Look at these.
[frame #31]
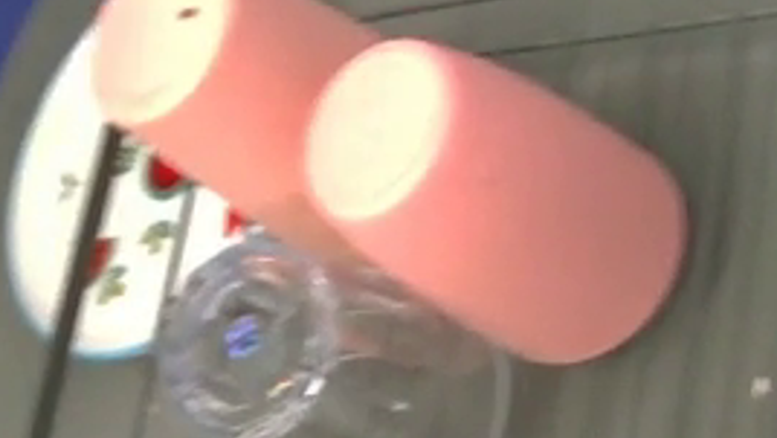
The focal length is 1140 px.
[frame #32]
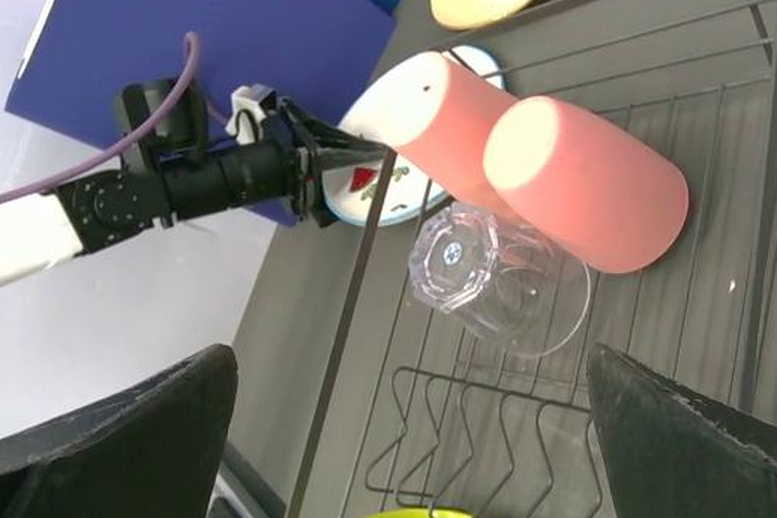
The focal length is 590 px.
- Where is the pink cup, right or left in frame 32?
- Right.
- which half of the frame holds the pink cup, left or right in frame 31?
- Right.
